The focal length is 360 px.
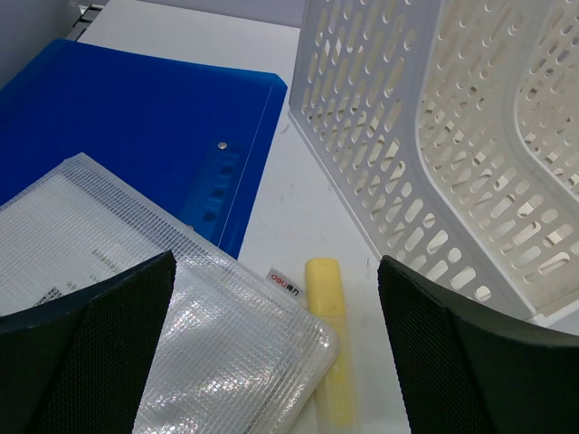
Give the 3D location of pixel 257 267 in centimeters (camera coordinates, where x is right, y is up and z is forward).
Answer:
(-2.2, -3.4, 25.0)

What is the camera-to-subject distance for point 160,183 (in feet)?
0.88

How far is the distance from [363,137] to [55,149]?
23.7cm

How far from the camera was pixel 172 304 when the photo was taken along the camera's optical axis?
0.688ft

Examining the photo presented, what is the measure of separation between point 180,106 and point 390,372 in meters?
0.28

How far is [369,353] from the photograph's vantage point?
226mm

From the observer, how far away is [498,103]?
232 mm

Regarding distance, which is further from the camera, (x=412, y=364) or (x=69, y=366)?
(x=412, y=364)

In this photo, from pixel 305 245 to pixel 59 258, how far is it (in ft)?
0.53

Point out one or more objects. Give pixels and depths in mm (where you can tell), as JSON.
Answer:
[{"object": "pale yellow highlighter", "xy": [326, 287], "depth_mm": 230}, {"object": "clear mesh pouch", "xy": [208, 321]}]

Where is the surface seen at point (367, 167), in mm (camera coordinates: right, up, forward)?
(56, 37, 251)

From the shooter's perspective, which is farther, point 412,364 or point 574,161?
point 574,161

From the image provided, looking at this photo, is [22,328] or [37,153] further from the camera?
[37,153]

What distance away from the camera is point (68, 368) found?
0.08 metres

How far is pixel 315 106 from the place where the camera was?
0.30 metres

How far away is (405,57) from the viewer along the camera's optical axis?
189 millimetres

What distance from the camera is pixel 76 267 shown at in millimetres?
216

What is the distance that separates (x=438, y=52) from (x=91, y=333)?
290 millimetres
